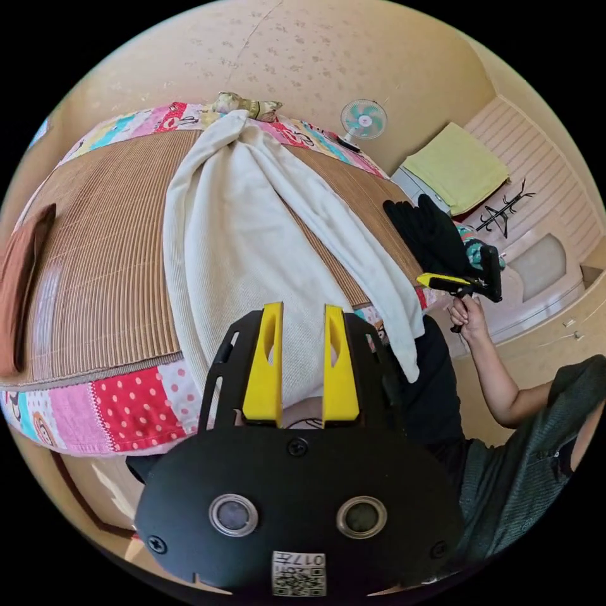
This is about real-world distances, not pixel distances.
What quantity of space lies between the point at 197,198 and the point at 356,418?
1.374 ft

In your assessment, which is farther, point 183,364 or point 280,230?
point 280,230

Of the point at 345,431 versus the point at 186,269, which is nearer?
the point at 345,431

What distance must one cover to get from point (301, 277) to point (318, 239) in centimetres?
13.6

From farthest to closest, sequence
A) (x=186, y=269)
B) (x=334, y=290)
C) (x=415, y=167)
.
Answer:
1. (x=415, y=167)
2. (x=334, y=290)
3. (x=186, y=269)

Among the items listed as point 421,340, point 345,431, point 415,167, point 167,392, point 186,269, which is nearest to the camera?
point 345,431

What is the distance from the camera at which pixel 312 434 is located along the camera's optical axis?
4.8 centimetres

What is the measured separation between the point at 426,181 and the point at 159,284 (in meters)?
2.40

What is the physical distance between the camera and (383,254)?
46.4cm

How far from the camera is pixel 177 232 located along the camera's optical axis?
25.6 centimetres

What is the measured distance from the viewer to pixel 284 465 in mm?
40

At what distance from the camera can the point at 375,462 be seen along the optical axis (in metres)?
0.04

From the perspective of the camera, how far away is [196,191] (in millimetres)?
301

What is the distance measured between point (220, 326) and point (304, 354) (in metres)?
0.13

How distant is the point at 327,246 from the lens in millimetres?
393

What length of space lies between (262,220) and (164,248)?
196 mm

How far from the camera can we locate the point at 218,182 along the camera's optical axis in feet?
1.11

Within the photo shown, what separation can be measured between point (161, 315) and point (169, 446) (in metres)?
0.18

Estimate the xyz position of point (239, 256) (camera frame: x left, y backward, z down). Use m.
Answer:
(0.107, -0.287, -0.078)

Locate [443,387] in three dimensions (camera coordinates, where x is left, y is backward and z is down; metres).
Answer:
(-0.393, -0.374, 0.233)

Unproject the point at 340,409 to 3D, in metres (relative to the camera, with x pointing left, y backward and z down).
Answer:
(-0.015, -0.063, 0.042)

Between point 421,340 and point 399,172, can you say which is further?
point 399,172

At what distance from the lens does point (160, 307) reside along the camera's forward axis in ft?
0.66
